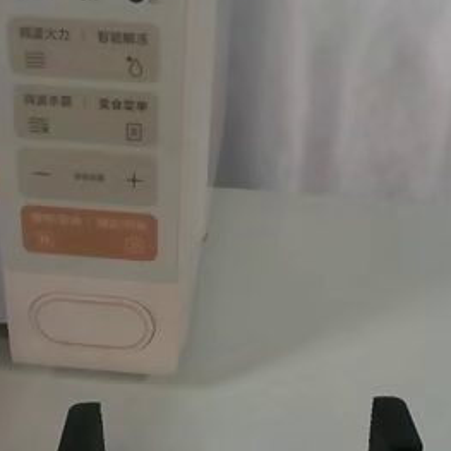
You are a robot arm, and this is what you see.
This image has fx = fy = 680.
**Question:** The large cream pill-shaped button at (96, 321) — depth (centimetres)?
**Answer:** 30.8 centimeters

**Question:** From end to end, how long is the large cream pill-shaped button at (96, 321) (centimetres)?
**Answer:** 5.7 centimeters

